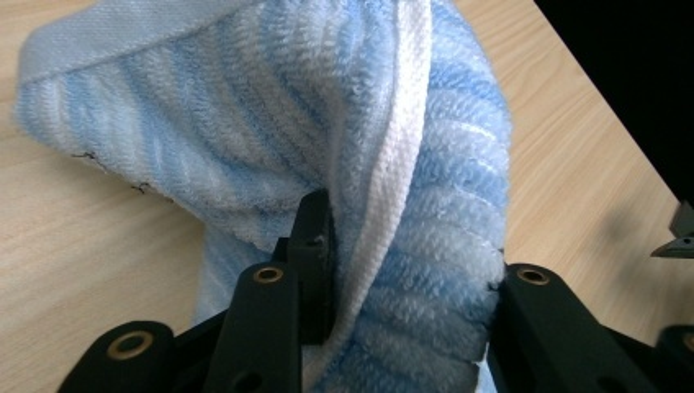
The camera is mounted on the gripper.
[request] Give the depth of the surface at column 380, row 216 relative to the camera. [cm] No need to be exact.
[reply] 7
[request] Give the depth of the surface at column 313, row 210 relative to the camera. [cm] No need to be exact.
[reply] 9
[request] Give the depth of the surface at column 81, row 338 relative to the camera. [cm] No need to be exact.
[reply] 12
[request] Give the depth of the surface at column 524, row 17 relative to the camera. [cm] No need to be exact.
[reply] 30
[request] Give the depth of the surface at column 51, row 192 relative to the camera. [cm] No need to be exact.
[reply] 13
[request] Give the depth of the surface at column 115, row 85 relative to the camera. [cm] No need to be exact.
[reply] 9
